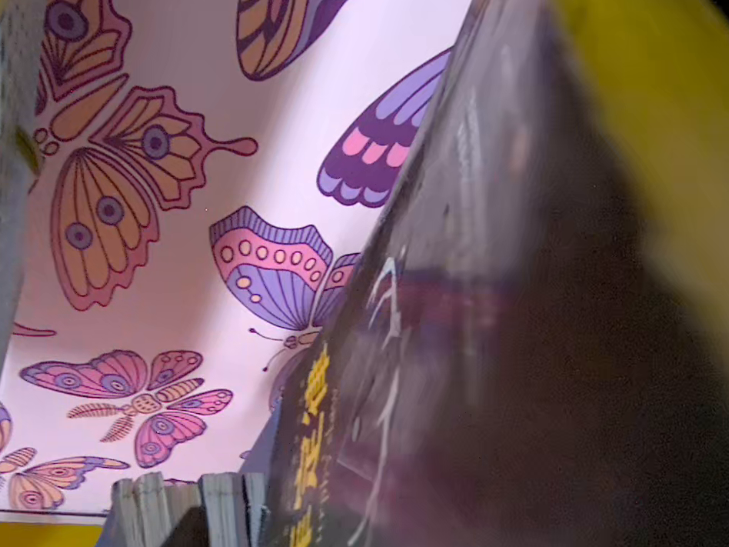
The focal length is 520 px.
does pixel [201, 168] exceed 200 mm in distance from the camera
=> yes
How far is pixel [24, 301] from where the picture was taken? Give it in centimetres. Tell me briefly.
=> The distance between the lens and pixel [24, 301] is 42.6 cm.
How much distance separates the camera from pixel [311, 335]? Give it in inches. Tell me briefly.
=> The z-distance from the camera to pixel [311, 335] is 20.0 in.
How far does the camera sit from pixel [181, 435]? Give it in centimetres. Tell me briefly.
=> Pixel [181, 435] appears at a camera distance of 61.8 cm.
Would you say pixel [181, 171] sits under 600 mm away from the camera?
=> yes
